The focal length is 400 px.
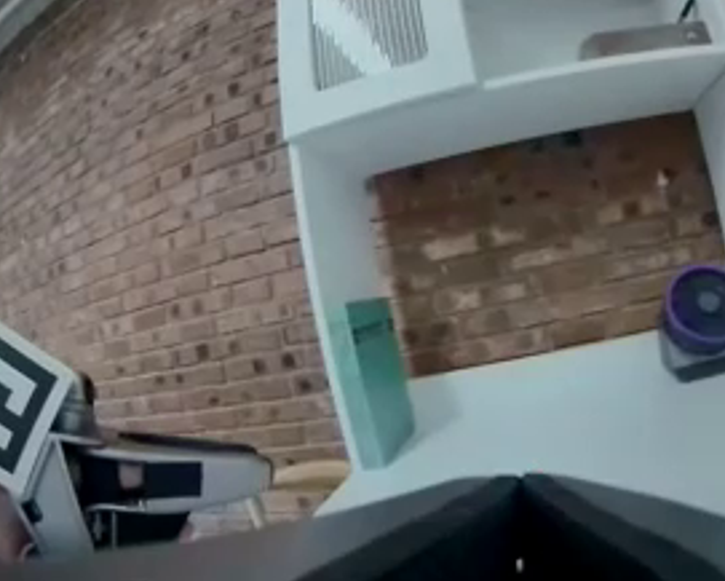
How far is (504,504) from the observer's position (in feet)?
0.295

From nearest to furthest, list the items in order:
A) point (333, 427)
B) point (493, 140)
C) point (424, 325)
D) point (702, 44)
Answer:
point (702, 44) < point (493, 140) < point (424, 325) < point (333, 427)

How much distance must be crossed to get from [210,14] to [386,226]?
870 millimetres

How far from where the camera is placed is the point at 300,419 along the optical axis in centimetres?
99.9

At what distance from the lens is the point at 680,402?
1.465ft

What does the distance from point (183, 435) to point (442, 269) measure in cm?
87.0

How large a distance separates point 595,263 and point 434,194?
0.373m

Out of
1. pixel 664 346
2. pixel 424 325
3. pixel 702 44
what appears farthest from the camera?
pixel 424 325

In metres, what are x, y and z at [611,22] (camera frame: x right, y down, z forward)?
(0.459, -0.558, 0.610)

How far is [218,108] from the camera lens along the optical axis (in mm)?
1076

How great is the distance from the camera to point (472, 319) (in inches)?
32.46

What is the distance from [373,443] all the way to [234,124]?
862mm

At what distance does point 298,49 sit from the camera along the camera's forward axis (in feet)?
1.991

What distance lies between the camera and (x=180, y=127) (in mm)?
1128

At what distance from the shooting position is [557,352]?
0.694 metres

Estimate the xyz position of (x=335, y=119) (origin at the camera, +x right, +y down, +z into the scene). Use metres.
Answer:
(-0.048, -0.244, 0.579)

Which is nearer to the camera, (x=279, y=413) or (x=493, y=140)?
(x=493, y=140)

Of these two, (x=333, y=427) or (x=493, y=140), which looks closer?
(x=493, y=140)

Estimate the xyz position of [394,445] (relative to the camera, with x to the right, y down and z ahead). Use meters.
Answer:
(0.041, 0.247, 0.638)

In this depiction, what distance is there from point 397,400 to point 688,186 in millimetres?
727

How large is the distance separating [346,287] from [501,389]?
0.348 m

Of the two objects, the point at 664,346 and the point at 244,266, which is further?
the point at 244,266

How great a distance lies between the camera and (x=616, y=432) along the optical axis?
17.64 inches
